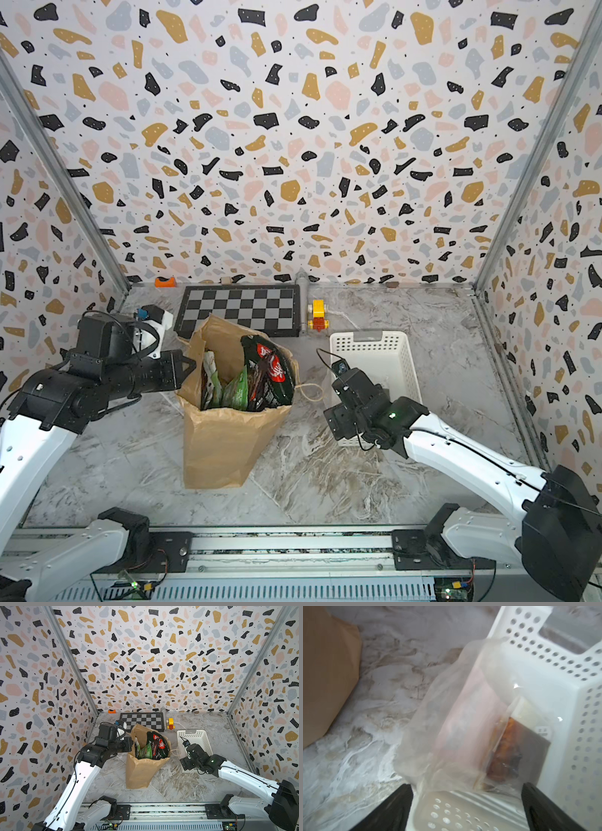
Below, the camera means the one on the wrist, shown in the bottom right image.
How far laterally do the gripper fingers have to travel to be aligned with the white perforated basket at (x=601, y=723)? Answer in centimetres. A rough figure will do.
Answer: 20 right
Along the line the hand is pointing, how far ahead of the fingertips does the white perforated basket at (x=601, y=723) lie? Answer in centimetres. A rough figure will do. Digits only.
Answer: 10
